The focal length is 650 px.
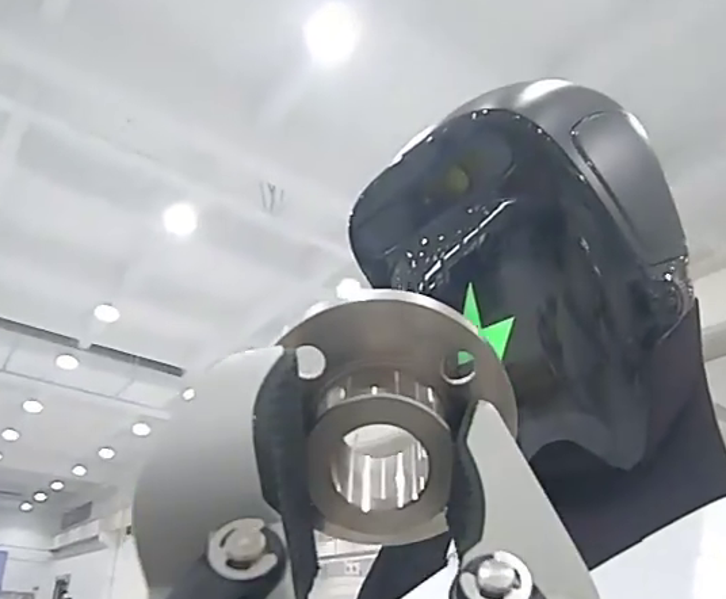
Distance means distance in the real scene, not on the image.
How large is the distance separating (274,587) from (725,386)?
858.5 cm

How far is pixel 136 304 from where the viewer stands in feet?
24.658

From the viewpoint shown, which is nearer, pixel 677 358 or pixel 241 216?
pixel 677 358

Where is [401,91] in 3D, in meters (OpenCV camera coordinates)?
(0.303, -1.601, 5.405)

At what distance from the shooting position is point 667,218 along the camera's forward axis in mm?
363

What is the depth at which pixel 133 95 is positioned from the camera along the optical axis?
5458mm

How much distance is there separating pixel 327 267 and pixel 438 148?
6.664 meters

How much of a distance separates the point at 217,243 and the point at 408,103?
2.430m

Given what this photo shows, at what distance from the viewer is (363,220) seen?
0.395 m

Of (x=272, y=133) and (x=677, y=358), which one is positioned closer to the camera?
(x=677, y=358)

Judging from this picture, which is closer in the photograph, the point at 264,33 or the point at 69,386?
the point at 264,33

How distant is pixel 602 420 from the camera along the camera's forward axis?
33.5cm

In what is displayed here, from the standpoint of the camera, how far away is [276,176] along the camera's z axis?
6100 mm

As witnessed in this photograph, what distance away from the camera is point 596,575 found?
0.279 metres

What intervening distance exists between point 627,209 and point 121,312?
25.837 feet

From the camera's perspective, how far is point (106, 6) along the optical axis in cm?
494.6

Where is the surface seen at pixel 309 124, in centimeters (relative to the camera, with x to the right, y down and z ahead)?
(-43.8, -141.9, 565.3)
